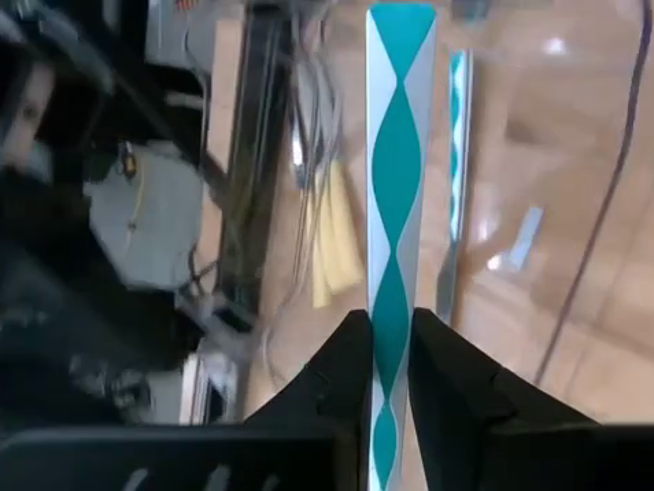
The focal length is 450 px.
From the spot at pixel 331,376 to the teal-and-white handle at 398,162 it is 43 millimetres.
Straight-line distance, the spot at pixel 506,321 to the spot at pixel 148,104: 330 millimetres.
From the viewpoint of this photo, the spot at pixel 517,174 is 258 millimetres away.
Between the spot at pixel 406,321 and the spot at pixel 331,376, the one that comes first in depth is the spot at pixel 331,376.
